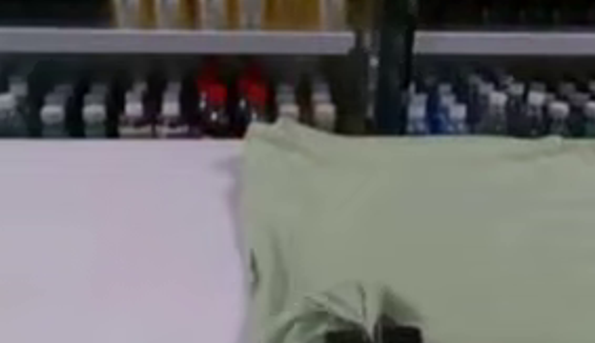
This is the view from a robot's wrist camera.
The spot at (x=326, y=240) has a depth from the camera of 42.1 cm.
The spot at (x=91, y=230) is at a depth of 45.1 cm.
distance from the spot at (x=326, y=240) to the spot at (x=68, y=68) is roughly 118.4 cm
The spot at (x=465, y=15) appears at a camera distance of 130.3 cm.
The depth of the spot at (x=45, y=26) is 119.8 cm.
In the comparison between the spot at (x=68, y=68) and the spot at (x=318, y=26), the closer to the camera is the spot at (x=318, y=26).
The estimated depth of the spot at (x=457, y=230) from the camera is 44.0 cm.
